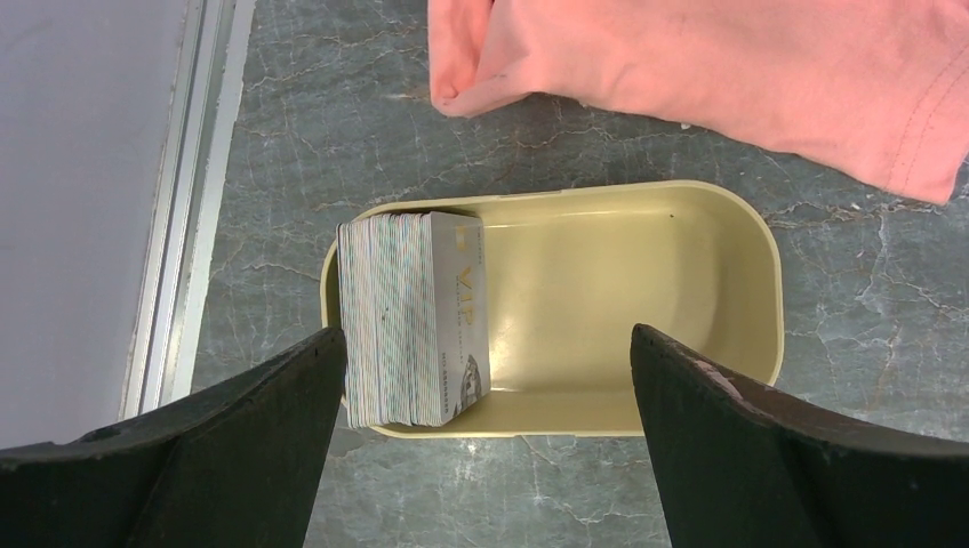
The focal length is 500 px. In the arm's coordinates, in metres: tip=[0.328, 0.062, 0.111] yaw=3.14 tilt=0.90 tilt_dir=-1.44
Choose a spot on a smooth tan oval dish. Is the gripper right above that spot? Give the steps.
Smooth tan oval dish: at (614, 257)
Going straight down, the gripper lands at: (519, 314)
Offset right in the picture ≈ 0.046 m
Offset up in the picture ≈ 0.028 m
Picture right, in the arm's axes = (cos(yaw), sin(yaw)) = (cos(3.14), sin(3.14)) = (-1.000, 0.002)
Picture up, in the arm's axes = (-sin(yaw), cos(yaw)) = (-0.002, -1.000)
Move = offset right * picture right + offset up * picture up = 0.046 * (-1.000, 0.002) + 0.028 * (-0.002, -1.000) = (-0.046, -0.028) m
New position = tip + move = (0.328, 0.062) + (-0.046, -0.028) = (0.282, 0.034) m
Length of the move = sqrt((-0.046)^2 + (-0.028)^2) = 0.054 m
Lined up (within 0.02 m)? 0.054 >= 0.02, so no
